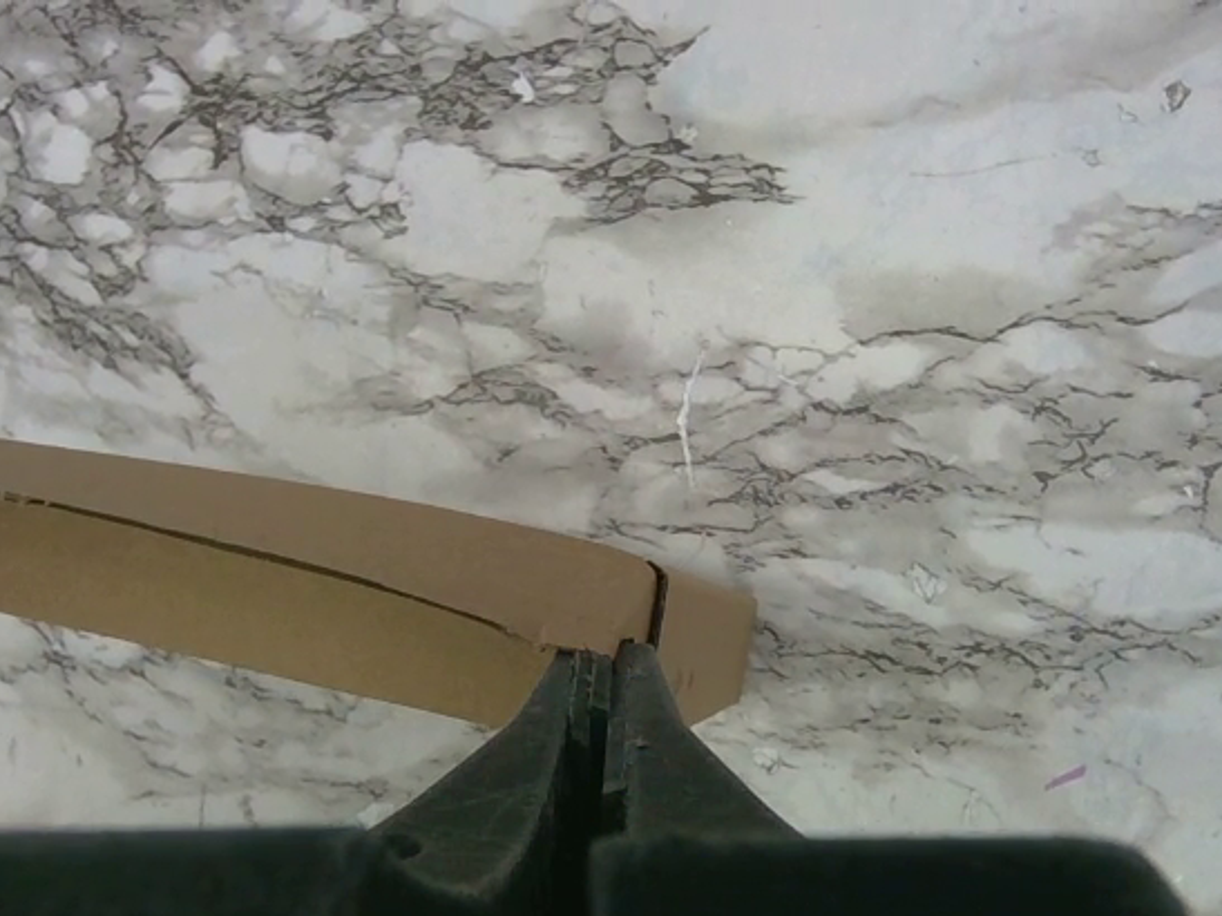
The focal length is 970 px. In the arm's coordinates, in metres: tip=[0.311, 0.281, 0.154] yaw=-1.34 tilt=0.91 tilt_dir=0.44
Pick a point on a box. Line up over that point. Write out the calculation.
Box: at (396, 602)
Going straight down, the gripper lands at: (751, 613)
Error right in the image ≈ -0.044 m
Error up in the image ≈ 0.008 m
Image right, in the arm's axes = (cos(yaw), sin(yaw)) = (cos(-1.34), sin(-1.34)) = (0.229, -0.973)
Image up, in the arm's axes = (-sin(yaw), cos(yaw)) = (0.973, 0.229)
Move = error right × image right + error up × image up = -0.044 × (0.229, -0.973) + 0.008 × (0.973, 0.229) = (-0.002, 0.045) m
Goal = tip + move = (0.311, 0.281) + (-0.002, 0.045) = (0.309, 0.326) m
Length of the move = √((-0.002)² + 0.045²) = 0.045 m
Lined up before the move (within 0.02 m)? 0.045 ≥ 0.02, so no
